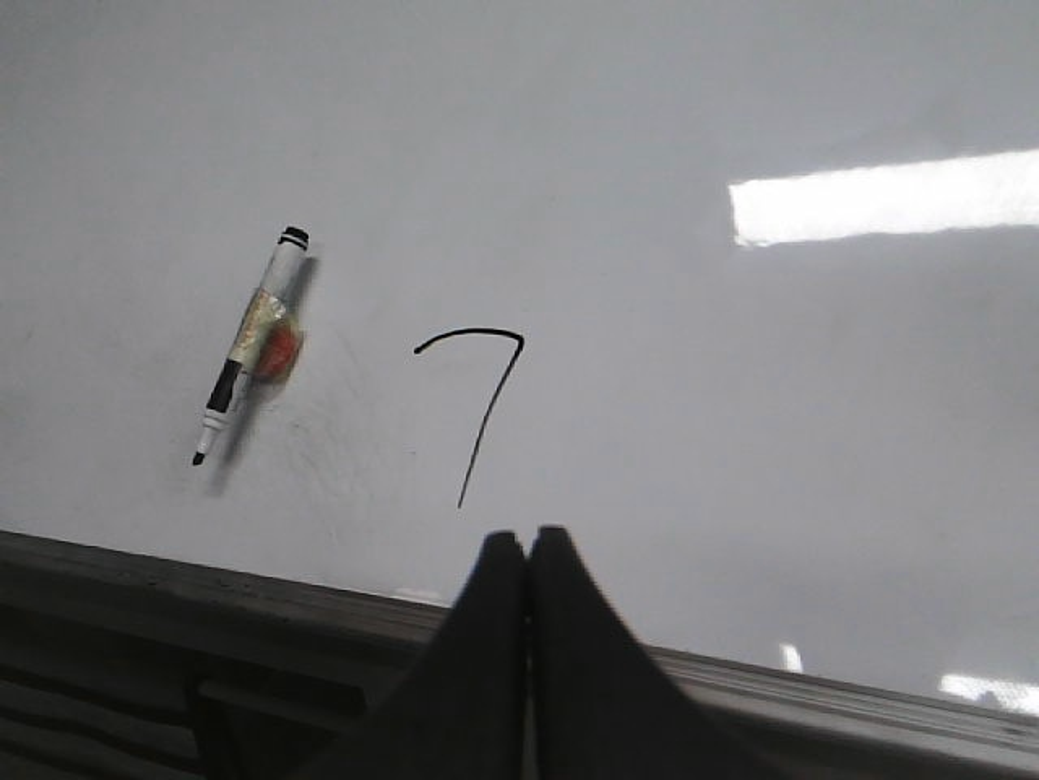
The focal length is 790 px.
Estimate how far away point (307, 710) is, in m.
0.49
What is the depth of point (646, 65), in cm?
40.2
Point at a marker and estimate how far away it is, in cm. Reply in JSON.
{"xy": [268, 309], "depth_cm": 42.8}
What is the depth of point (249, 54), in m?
0.53
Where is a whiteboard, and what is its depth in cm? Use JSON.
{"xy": [776, 439], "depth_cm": 32.1}
